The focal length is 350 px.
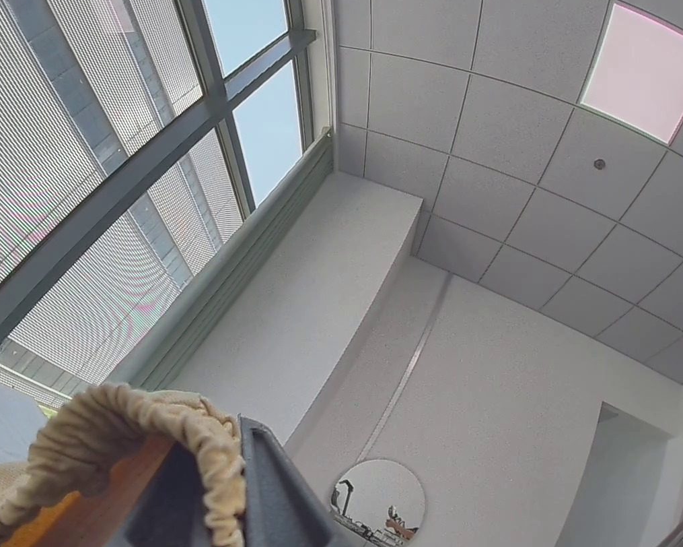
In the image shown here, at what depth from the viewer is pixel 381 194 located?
289.5 centimetres

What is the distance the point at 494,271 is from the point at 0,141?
11.155 feet

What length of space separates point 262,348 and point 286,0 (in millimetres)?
2195

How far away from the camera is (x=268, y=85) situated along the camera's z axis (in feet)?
6.429

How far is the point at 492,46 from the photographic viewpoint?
169.2 cm

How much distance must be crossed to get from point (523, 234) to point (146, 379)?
2.729 m

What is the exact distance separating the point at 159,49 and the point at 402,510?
309.9 cm

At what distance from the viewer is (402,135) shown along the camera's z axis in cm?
245.9

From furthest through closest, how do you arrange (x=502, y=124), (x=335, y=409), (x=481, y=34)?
(x=335, y=409), (x=502, y=124), (x=481, y=34)

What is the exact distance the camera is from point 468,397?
2.781 metres

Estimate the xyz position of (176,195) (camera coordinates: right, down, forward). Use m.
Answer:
(-0.793, -0.383, 1.547)

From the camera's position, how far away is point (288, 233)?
8.542ft

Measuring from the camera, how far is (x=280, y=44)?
6.221ft

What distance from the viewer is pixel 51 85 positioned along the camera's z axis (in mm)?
784

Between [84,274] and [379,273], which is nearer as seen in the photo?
[84,274]

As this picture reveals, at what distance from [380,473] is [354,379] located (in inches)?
28.91

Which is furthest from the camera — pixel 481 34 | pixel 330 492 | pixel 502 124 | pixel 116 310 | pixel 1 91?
pixel 330 492

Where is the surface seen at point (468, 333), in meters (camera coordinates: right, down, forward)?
(1.096, 0.507, 3.083)

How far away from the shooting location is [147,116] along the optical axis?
4.135ft

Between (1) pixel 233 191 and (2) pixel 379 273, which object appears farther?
(2) pixel 379 273

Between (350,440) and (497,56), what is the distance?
2624 mm

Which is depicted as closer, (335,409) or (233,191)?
(233,191)

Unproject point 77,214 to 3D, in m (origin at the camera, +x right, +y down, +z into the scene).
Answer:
(-1.018, -0.224, 1.083)
